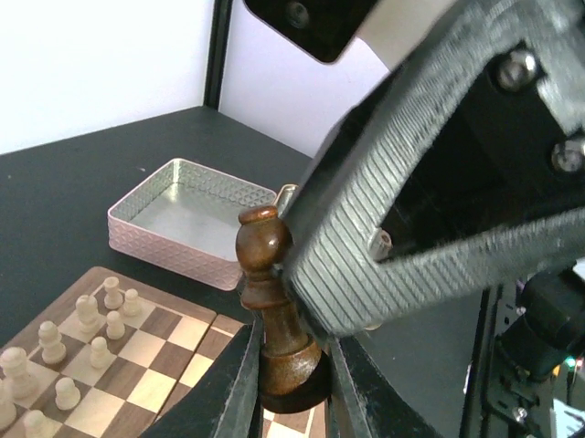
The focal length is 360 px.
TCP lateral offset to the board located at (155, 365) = 125 millimeters to the left
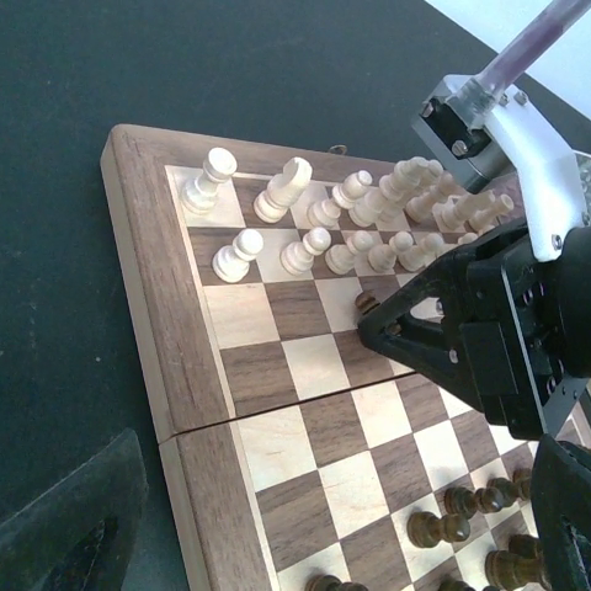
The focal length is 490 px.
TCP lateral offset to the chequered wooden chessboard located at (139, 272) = 83 millimeters to the left
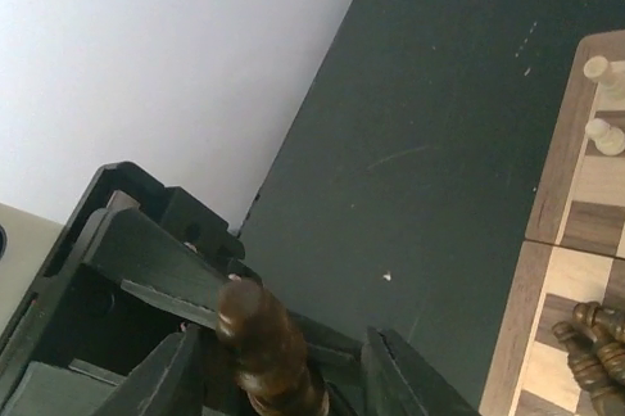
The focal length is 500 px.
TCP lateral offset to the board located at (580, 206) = 184 millimeters to the right
